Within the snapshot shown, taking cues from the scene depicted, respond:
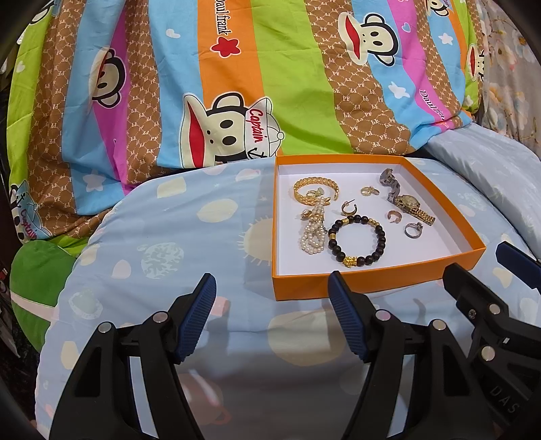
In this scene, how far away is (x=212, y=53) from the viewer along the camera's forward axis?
1.109ft

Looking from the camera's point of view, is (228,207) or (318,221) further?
(228,207)

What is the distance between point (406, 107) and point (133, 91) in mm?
700

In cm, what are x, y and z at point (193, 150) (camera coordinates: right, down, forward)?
(-15.9, -14.4, 39.5)

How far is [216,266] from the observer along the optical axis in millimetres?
183

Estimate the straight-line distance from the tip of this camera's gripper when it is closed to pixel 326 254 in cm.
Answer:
7.2

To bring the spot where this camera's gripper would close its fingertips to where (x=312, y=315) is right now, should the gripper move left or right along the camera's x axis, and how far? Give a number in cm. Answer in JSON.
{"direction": "right", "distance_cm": 3.1}

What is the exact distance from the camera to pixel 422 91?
403 millimetres

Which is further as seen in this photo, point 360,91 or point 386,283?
point 360,91

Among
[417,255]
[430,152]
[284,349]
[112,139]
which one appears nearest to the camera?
[284,349]

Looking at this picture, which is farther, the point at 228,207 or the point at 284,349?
the point at 228,207

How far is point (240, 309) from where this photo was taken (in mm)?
148

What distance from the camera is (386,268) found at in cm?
12.4

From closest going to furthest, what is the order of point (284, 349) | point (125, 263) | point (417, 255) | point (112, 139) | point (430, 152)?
point (284, 349) < point (417, 255) < point (125, 263) < point (430, 152) < point (112, 139)

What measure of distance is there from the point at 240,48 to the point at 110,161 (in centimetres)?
41.8

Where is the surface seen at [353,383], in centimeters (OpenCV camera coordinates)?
(5.3, 10.4, 9.4)

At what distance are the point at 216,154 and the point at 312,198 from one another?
24.0 cm

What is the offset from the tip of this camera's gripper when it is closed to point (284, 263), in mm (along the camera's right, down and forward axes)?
(13, 3, 48)

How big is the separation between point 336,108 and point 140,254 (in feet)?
1.469

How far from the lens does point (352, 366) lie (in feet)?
0.340

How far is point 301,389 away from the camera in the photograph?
9.6 centimetres

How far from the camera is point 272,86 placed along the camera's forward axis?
375 millimetres

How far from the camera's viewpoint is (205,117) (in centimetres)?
35.8

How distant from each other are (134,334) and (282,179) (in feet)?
0.854

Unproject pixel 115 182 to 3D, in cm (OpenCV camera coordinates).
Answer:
(-40.0, -9.5, 42.3)

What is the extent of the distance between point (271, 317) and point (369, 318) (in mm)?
85

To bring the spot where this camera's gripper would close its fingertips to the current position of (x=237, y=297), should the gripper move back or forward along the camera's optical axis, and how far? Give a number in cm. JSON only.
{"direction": "forward", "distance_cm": 2.6}
